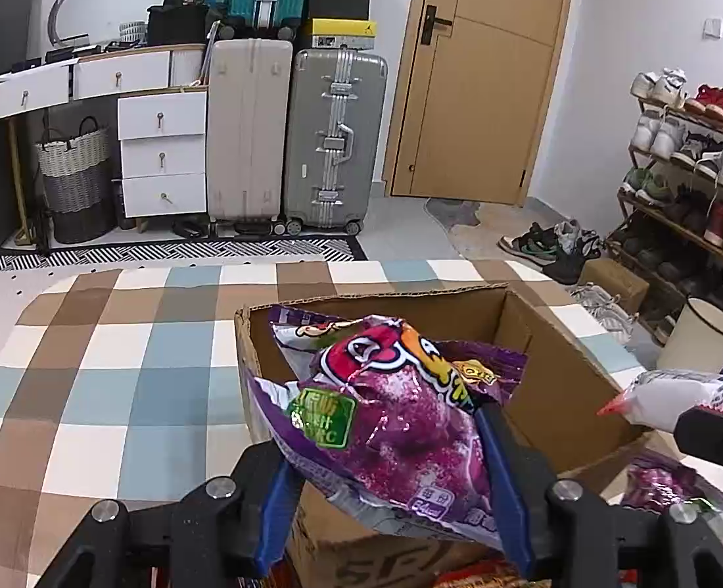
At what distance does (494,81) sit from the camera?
205.2cm

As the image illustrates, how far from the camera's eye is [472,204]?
2370mm

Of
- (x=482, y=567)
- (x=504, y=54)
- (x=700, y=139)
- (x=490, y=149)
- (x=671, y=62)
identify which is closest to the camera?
(x=482, y=567)

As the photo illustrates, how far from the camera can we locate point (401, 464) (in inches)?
3.60

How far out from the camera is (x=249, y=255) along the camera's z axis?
4.846 ft

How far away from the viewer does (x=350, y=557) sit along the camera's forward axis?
12.8 cm

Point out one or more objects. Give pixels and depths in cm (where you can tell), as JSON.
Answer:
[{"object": "shoe rack", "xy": [699, 181]}, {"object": "checked tablecloth", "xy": [96, 394], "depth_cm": 29.1}, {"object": "table stand suitcases", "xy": [333, 138], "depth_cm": 146.9}, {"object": "open cardboard box", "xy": [557, 381], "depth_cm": 24.6}, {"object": "purple snack bag", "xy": [389, 414], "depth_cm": 9.3}]

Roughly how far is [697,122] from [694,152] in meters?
0.173

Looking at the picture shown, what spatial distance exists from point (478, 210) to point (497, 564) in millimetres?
2282

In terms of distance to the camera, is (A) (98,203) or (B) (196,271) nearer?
(B) (196,271)

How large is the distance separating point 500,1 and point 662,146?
1.299 m

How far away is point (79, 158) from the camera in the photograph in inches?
49.31

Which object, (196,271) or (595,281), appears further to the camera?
(595,281)

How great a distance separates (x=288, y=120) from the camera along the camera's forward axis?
1.436 m

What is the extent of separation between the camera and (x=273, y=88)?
1.331 m

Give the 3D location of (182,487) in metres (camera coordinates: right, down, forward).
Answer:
(-0.127, 0.132, 0.238)

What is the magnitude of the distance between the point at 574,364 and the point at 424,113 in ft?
6.963

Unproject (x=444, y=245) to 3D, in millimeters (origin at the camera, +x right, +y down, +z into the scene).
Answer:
(370, -222, 1782)
